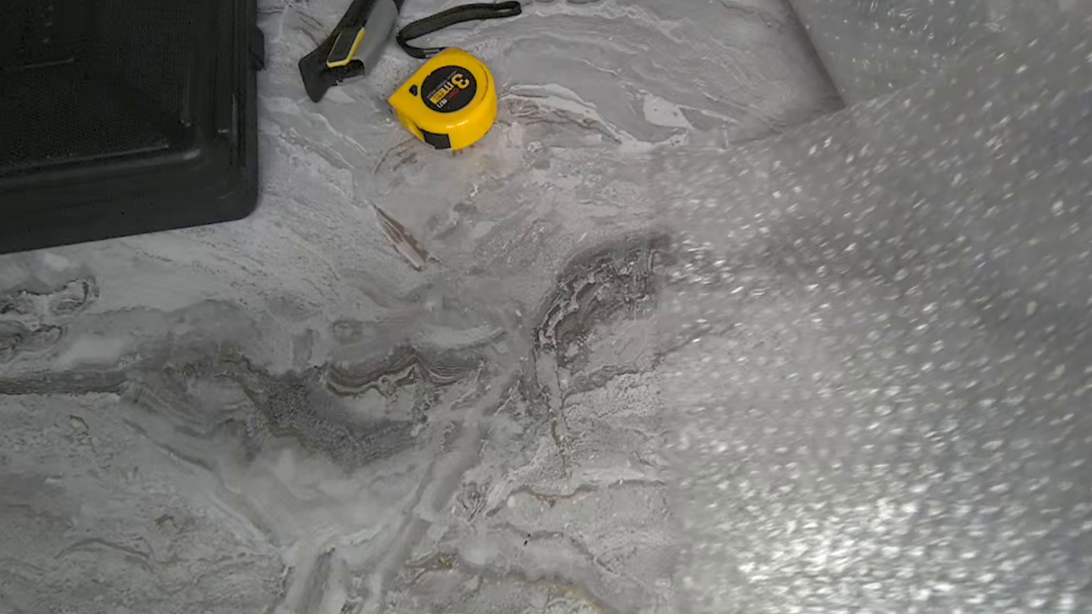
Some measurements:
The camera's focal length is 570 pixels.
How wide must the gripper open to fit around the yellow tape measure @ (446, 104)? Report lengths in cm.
About 6.0cm across.
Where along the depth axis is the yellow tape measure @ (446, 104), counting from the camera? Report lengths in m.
It's 0.349m away.
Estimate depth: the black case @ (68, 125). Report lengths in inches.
About 12.1in from the camera.
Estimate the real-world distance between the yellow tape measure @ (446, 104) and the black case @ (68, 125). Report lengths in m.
I get 0.205m.
